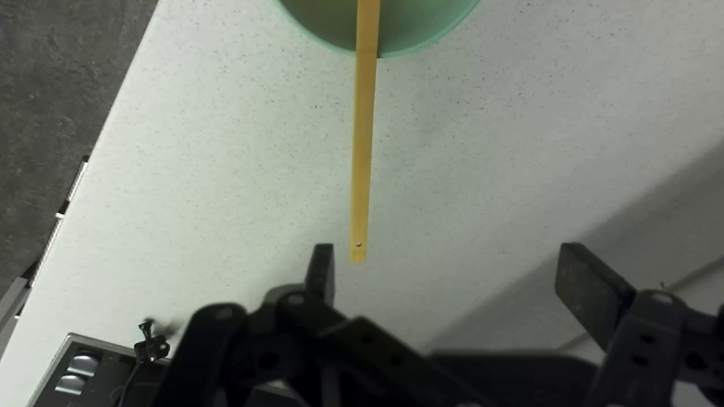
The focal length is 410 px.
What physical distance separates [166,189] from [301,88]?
210 mm

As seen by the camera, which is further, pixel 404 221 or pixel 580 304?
pixel 404 221

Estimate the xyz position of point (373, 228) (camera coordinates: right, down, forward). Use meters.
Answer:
(0.014, 0.032, 0.559)

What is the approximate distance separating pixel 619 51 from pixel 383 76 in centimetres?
23.9

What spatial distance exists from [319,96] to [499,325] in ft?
1.534

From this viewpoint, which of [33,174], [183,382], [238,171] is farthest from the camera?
[33,174]

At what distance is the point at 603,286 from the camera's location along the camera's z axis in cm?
12.8

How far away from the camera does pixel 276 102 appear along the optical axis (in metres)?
0.433

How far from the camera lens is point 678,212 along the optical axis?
1.858 ft

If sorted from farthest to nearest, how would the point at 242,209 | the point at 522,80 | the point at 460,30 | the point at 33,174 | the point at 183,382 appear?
the point at 33,174
the point at 242,209
the point at 522,80
the point at 460,30
the point at 183,382

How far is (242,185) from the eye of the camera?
1.634ft

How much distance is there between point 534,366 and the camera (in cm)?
9.2

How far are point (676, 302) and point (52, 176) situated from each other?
6.259 feet

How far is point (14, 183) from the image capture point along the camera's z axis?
1.562 m

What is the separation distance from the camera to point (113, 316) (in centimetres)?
63.8

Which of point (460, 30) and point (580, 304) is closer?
point (580, 304)

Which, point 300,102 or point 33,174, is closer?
point 300,102

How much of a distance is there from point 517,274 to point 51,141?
1.599 meters

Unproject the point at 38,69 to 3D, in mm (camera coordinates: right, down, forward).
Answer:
(-1009, -420, 1287)

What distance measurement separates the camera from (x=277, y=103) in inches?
17.06

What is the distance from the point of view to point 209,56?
0.396m

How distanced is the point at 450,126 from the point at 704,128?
30.0cm

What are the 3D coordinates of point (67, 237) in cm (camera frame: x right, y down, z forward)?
(-37.8, 4.2, 53.1)
